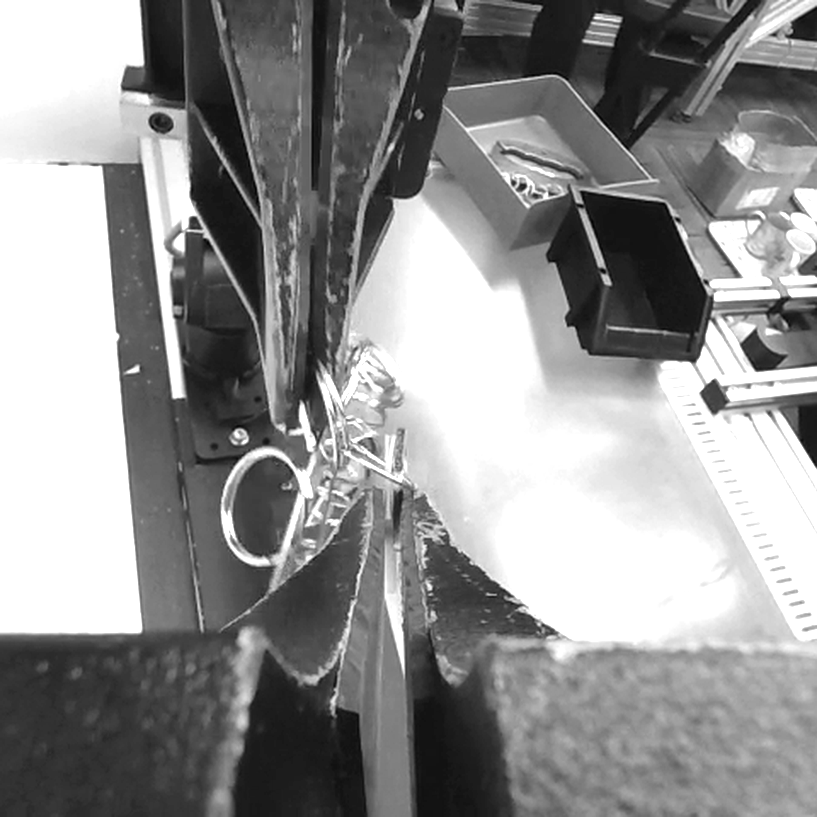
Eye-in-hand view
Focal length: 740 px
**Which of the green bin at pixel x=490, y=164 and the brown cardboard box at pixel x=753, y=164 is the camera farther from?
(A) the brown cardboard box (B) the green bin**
A

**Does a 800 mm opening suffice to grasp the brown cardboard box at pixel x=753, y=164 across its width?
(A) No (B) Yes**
B

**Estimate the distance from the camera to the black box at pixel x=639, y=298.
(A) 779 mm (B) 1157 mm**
A

